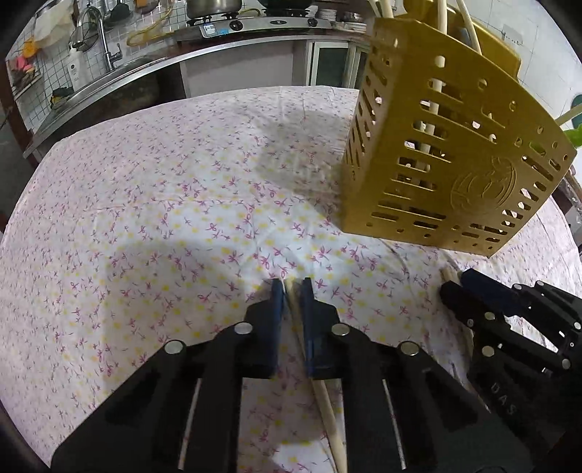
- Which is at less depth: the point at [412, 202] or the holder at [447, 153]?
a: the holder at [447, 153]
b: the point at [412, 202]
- a
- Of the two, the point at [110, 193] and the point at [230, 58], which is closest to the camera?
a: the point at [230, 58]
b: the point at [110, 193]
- b
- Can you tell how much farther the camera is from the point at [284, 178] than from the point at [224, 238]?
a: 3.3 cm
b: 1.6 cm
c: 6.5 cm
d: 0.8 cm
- a
